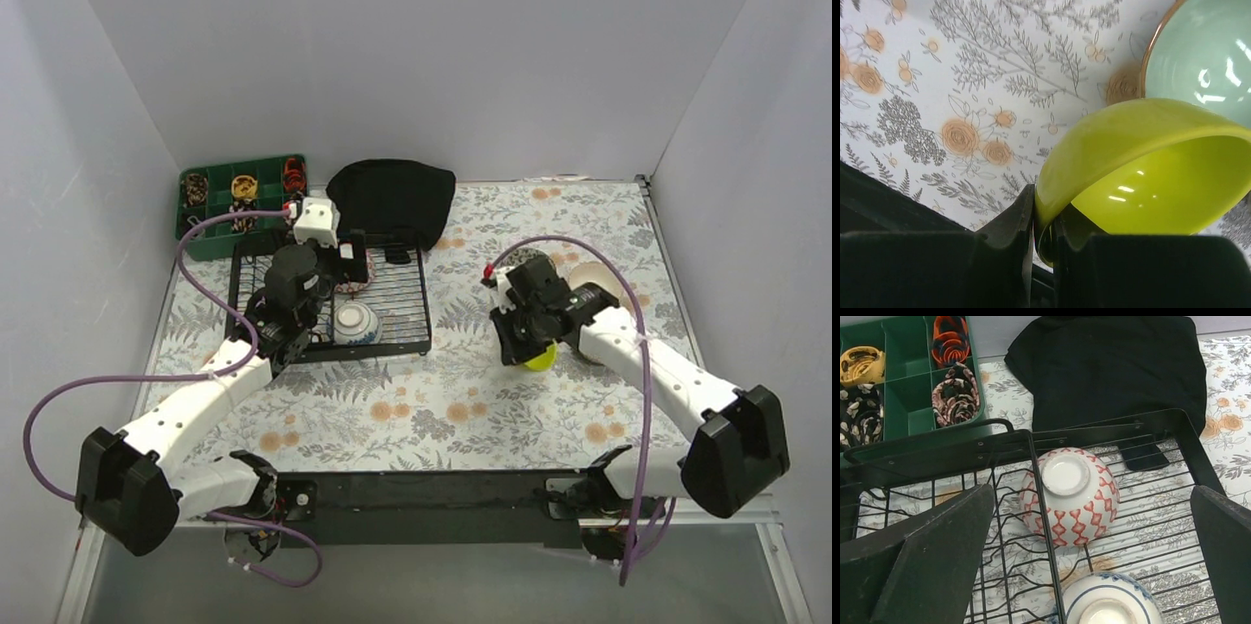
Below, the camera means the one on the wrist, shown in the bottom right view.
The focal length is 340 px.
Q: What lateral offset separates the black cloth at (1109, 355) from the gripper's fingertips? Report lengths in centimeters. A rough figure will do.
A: Right: 2 cm
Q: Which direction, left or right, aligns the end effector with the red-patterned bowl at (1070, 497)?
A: Left
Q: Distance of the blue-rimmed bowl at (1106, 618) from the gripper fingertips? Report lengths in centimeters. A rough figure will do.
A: ~18 cm
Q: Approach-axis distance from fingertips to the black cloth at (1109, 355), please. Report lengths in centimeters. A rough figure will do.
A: ~35 cm
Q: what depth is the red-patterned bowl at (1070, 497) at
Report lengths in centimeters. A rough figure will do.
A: ~34 cm
